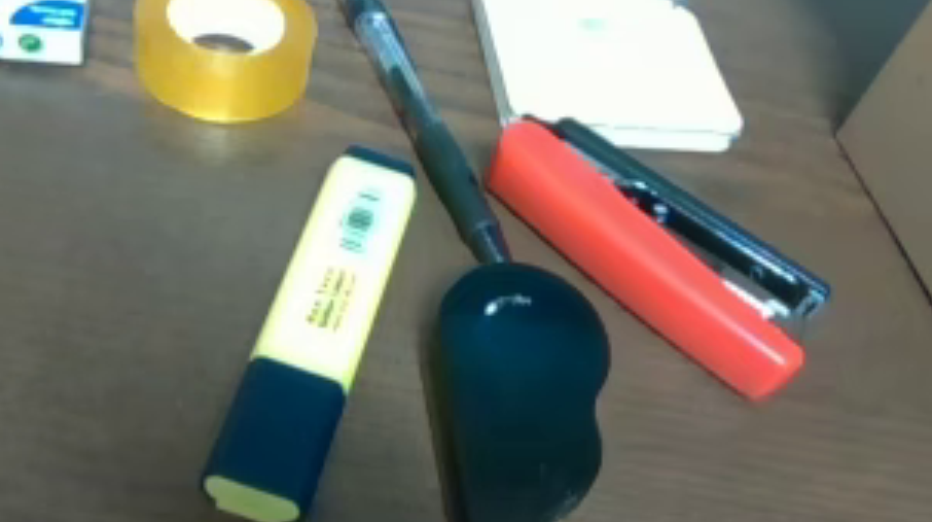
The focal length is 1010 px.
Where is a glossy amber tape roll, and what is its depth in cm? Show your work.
Location: (223, 20)
Edges: (137, 44), (313, 44)
Size in the image = 313 - 137 = 176 px
Actual size ≈ 5.3 cm
Depth = focal length · actual size / size in the image = 1010 · 5.3 / 176 = 30.4 cm
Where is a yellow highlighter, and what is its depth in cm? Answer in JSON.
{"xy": [270, 452], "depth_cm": 21.9}
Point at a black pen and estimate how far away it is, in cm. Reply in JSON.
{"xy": [449, 171], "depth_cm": 29.5}
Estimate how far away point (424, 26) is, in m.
0.35
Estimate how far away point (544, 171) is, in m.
0.28
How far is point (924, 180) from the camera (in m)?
0.31
